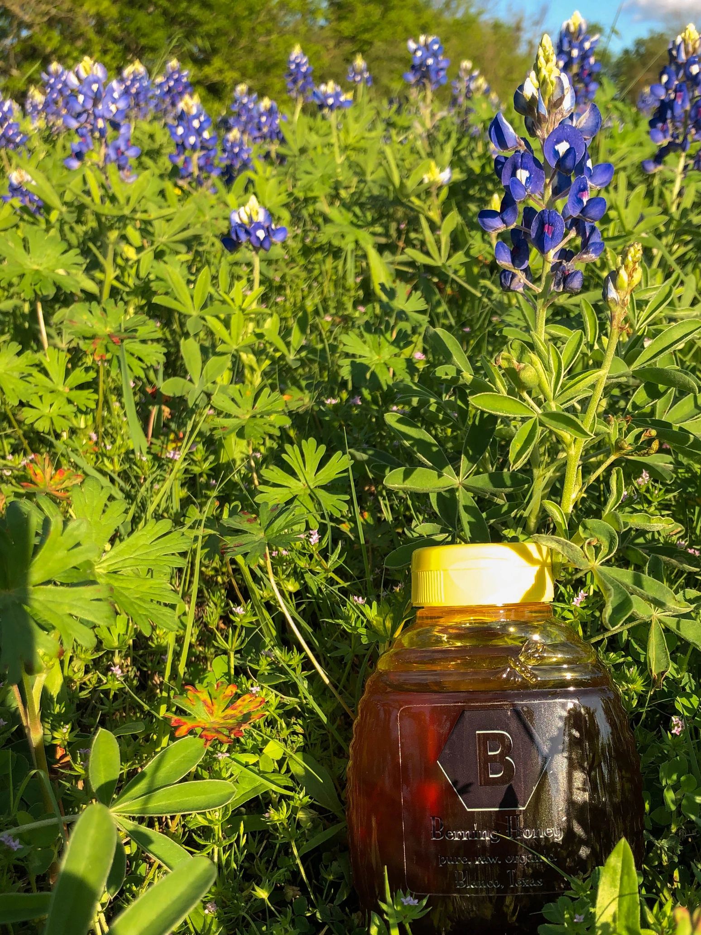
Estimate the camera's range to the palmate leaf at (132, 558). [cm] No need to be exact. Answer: 41 centimeters.
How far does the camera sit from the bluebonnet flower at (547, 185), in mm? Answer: 456 millimeters.
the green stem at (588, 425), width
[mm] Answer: 3 millimeters.
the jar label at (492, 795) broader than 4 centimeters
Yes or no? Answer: Yes.
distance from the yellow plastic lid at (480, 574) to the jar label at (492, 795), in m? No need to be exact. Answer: 0.06 meters.
